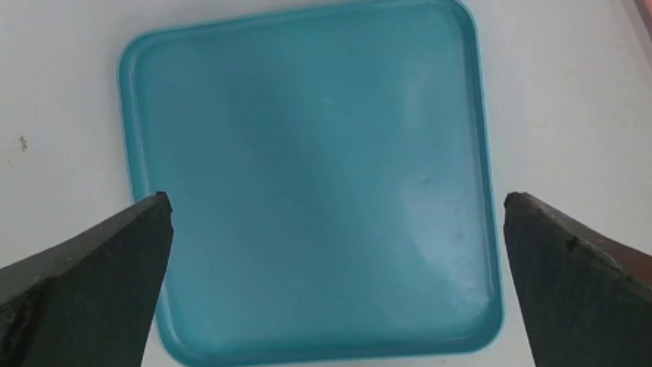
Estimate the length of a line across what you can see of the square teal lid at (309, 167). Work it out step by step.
Real size ~ 18.9 cm
Edges: (292, 12), (330, 358)
Apparent size = sqrt((330 - 292)**2 + (358 - 12)**2) = 348 px
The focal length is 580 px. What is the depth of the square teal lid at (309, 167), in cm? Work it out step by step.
Distance = focal length * real size / apparent size = 580 * 18.9 / 348 = 31.5 cm
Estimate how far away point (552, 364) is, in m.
0.116
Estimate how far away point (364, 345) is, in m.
0.317
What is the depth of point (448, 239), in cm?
30.5
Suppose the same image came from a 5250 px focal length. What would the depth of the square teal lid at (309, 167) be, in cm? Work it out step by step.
Distance = focal length * real size / apparent size = 5250 * 18.9 / 348 = 285.1 cm
